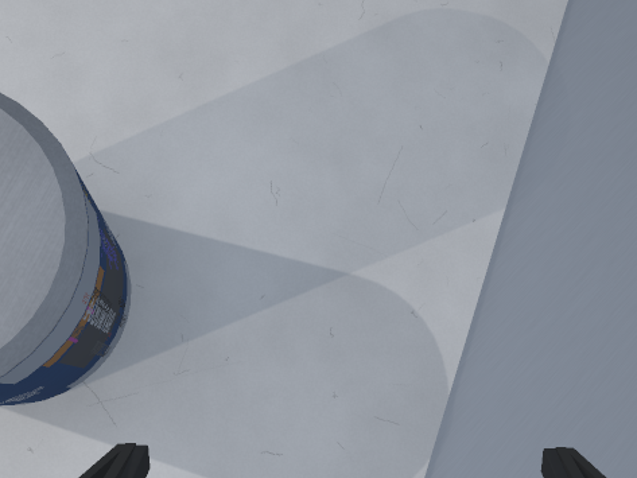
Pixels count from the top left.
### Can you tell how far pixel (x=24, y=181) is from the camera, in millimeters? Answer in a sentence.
I'd estimate 163 millimetres.

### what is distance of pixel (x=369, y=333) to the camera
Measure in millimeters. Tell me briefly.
About 279 millimetres.

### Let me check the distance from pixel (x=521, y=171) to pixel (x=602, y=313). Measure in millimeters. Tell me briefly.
Straight line: 67 millimetres.

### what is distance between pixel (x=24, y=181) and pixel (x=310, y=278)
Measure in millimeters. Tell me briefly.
Around 135 millimetres, point to point.

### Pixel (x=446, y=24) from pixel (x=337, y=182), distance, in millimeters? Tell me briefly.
Just about 86 millimetres.

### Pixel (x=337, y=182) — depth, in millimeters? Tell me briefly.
Maybe 290 millimetres.

